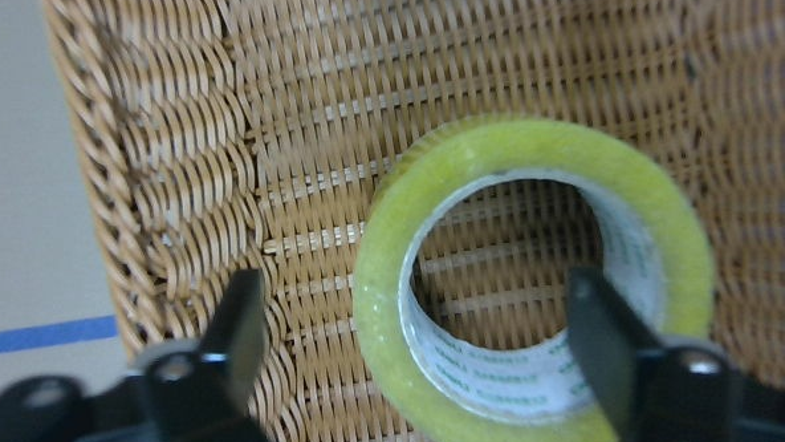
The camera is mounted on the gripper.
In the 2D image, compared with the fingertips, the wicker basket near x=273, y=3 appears higher.
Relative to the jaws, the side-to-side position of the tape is 0.02 m to the right.
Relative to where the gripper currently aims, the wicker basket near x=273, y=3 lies 0.05 m to the left and 0.07 m up.
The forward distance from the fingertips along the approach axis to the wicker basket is 0.08 m.
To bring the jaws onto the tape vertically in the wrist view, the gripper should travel 0.04 m down.
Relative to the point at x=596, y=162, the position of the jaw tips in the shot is lower.
